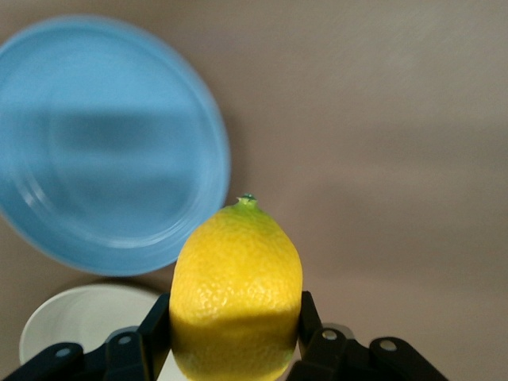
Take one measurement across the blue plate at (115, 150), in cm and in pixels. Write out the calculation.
Physical span ≈ 19.9 cm
Edge pixels: (115, 21), (115, 275)
Span in the image = 275 - 21 = 254 px
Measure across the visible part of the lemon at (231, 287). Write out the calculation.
Physical span ≈ 5.7 cm
Edge pixels: (171, 287), (302, 287)
Span in the image = 302 - 171 = 131 px
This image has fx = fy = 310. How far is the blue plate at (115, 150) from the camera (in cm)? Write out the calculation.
Distance = focal length × physical span / span in the image = 310 × 19.9 / 254 = 24.3 cm
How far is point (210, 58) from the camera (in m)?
0.22
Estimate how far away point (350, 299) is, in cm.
28.5
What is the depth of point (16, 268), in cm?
29.4
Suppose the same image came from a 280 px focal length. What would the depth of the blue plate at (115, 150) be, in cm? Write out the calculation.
Distance = focal length × physical span / span in the image = 280 × 19.9 / 254 = 21.9 cm
